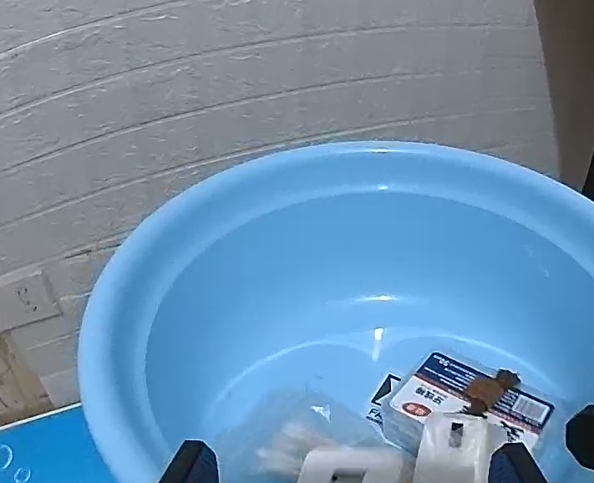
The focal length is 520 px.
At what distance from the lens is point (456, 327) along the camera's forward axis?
291 mm

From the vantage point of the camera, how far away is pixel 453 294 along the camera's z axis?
0.965ft

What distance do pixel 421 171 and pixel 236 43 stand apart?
416 millimetres

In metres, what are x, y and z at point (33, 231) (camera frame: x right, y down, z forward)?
(-0.373, -0.026, 0.658)

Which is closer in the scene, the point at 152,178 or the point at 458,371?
the point at 458,371

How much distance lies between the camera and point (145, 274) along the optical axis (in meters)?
0.229

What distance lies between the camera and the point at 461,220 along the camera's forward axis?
0.287m

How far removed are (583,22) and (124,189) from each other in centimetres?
78.7

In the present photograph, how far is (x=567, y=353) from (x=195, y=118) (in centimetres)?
55.1

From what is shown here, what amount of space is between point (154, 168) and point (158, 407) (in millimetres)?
532

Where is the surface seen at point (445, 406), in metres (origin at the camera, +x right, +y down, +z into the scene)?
(0.067, 0.074, 0.218)

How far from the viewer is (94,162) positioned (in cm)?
64.1

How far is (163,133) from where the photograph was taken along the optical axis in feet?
2.148

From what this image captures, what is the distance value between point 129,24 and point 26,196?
0.263 m

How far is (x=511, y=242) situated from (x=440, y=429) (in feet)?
0.455

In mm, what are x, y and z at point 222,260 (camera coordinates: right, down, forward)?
(-39, 9, 269)

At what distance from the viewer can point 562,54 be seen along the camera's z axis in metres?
0.764

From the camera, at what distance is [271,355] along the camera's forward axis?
0.934 feet

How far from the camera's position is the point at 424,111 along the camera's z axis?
2.499 feet

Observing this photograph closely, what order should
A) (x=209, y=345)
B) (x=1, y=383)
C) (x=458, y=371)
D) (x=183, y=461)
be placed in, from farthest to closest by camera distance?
(x=1, y=383)
(x=209, y=345)
(x=458, y=371)
(x=183, y=461)

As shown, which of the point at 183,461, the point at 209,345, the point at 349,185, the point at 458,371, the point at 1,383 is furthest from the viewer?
the point at 1,383

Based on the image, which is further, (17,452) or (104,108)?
(104,108)

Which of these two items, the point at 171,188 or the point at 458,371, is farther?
the point at 171,188
